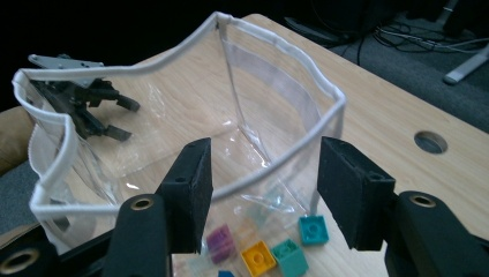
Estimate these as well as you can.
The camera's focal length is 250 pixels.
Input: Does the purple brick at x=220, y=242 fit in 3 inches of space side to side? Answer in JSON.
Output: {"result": true}
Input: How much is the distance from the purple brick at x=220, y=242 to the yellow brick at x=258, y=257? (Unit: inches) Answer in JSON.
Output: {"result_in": 2}
